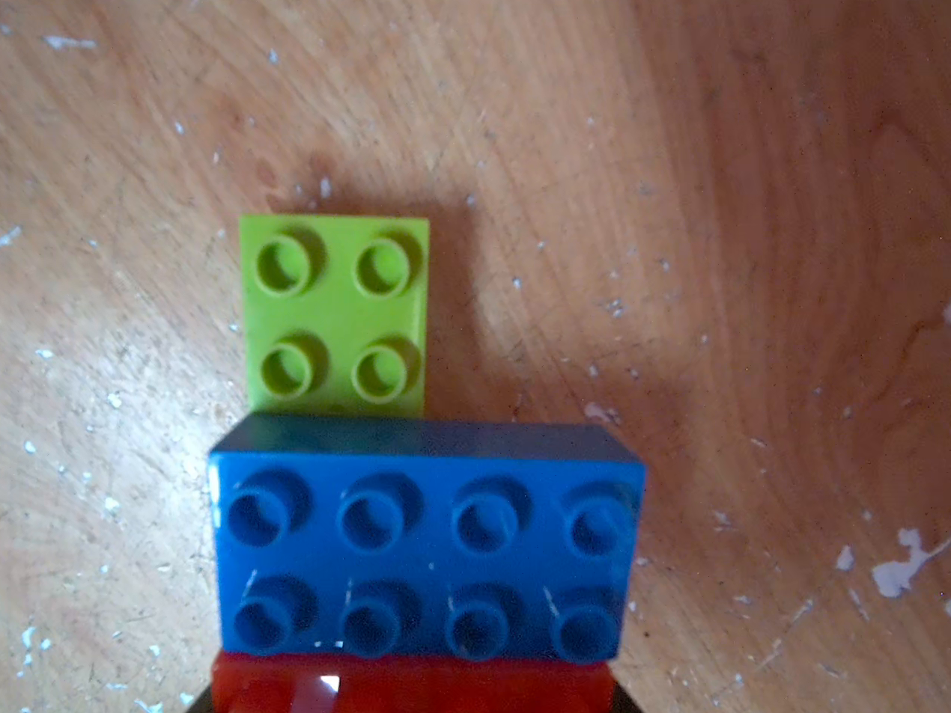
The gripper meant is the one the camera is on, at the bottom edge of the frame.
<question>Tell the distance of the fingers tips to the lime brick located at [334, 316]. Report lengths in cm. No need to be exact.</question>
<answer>approx 7 cm</answer>
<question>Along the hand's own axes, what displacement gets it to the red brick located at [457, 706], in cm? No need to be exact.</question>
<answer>Estimate: 1 cm right, 2 cm up and 1 cm back.</answer>
